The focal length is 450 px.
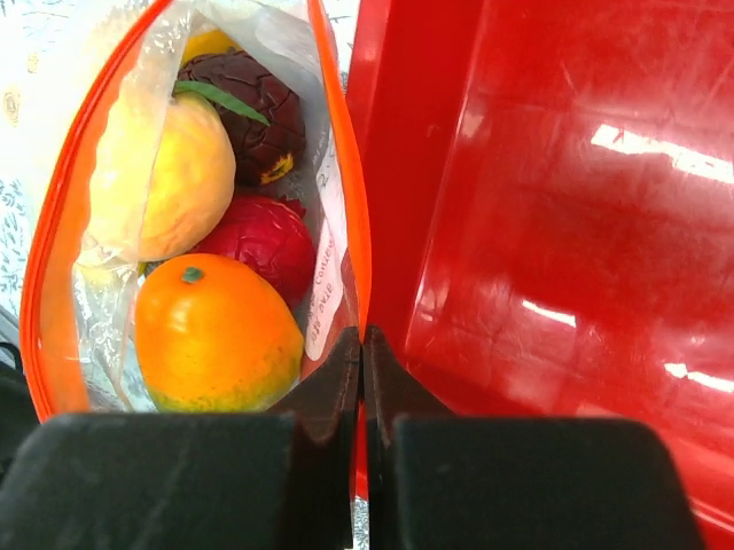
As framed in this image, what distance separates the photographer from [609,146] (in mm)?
190

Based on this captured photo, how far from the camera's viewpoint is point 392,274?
22.1cm

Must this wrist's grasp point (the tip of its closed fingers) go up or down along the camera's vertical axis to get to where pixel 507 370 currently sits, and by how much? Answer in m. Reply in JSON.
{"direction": "down", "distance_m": 0.027}

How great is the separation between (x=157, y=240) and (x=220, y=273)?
3.5cm

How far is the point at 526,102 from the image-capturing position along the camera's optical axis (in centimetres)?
20.2

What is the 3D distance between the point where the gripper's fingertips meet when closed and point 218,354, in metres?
0.06

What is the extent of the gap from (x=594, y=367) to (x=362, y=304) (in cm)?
13.6

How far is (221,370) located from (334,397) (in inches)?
3.79

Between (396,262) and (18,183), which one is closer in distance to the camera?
(396,262)

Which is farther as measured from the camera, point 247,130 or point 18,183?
point 18,183

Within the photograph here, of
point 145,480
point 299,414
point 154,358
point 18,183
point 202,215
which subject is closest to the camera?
point 145,480

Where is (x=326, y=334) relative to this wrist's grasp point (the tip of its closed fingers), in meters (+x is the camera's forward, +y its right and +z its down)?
(0.031, -0.015, 0.002)

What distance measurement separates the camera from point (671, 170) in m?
0.18

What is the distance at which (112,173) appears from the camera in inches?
7.14

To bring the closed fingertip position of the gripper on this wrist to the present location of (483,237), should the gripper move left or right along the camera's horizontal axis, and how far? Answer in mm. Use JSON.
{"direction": "right", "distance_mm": 59}

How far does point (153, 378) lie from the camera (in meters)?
0.17

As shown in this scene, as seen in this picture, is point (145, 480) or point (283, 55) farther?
point (283, 55)

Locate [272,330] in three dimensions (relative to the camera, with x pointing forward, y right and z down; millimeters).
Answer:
(184, -39, 21)

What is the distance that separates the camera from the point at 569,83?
0.631ft

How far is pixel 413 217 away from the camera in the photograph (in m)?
0.22

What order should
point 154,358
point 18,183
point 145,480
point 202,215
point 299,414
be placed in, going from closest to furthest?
point 145,480
point 299,414
point 154,358
point 202,215
point 18,183

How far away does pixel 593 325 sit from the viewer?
0.21 metres

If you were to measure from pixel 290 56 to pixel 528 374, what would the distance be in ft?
0.64

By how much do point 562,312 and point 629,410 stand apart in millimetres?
53

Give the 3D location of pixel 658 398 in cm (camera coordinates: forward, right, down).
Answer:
(19.8, 13.0, 5.3)

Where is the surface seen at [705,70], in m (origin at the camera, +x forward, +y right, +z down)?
(0.170, 0.129, -0.080)
